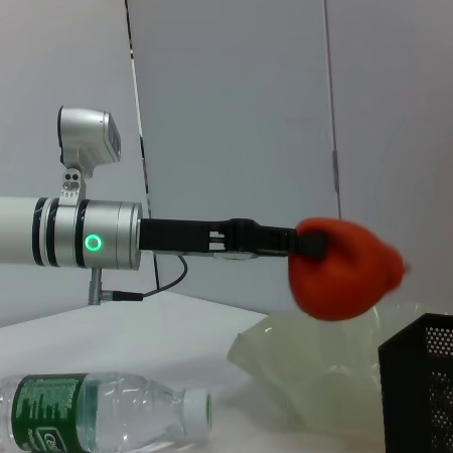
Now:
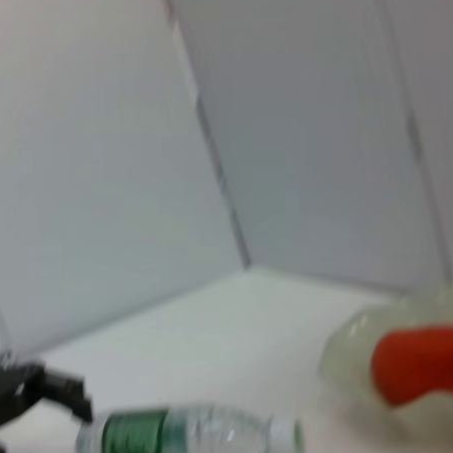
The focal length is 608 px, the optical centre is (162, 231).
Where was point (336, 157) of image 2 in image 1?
[261, 188]
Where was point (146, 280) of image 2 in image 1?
[59, 286]
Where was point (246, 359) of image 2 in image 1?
[155, 360]
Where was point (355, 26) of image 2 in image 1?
[296, 70]
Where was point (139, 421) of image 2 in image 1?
[56, 381]
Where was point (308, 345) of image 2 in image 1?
[215, 353]
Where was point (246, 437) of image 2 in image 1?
[160, 404]
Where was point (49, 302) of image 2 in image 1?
out of view
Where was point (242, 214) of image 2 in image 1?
hidden
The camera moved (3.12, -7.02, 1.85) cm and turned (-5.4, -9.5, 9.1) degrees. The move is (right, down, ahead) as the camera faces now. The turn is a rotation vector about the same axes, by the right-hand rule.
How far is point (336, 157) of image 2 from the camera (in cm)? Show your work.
Same point in image 1: (261, 188)
Lens distortion: small
Corrected for the turn = (261, 188) rotated by (5.4, 9.5, -9.1) degrees = (357, 103)
Parallax in y = 103 - 157 = -54 px
Pixels from centre = 103 - 231 = -128 px
Depth = (focal length * move down - pixels from centre * move ahead) / parallax = (608 * (-7.02) - (-128) * 1.85) / (-54) = (-4268.16 - (-236.8)) / (-54) = -4031.36 / (-54) = 74.7 cm
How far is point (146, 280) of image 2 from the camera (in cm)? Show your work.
Same point in image 1: (59, 286)
Lens distortion: small
Corrected for the turn = (59, 286) rotated by (5.4, 9.5, -9.1) degrees = (166, 236)
Parallax in y = 236 - 280 = -44 px
Pixels from centre = 236 - 231 = 5 px
Depth = (focal length * move down - pixels from centre * move ahead) / parallax = (608 * (-7.02) - 5 * 1.85) / (-44) = (-4268.16 - 9.25) / (-44) = -4277.41 / (-44) = 97.2 cm
